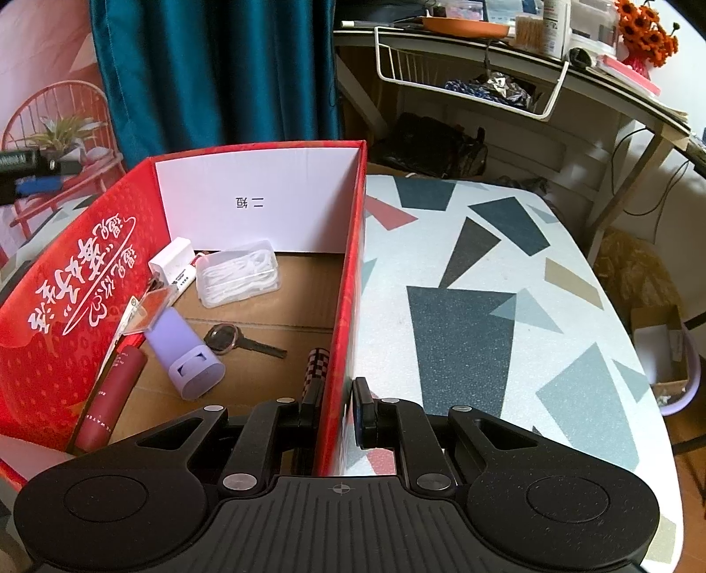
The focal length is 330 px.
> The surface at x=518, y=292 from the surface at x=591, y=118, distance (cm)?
85 cm
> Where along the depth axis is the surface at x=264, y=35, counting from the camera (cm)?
38 cm
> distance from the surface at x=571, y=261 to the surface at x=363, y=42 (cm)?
55 cm
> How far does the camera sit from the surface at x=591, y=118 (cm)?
64 cm
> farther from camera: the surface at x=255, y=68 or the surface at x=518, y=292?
the surface at x=255, y=68
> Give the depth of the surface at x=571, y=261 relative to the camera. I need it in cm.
35 cm
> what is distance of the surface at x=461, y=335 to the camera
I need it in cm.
28 cm
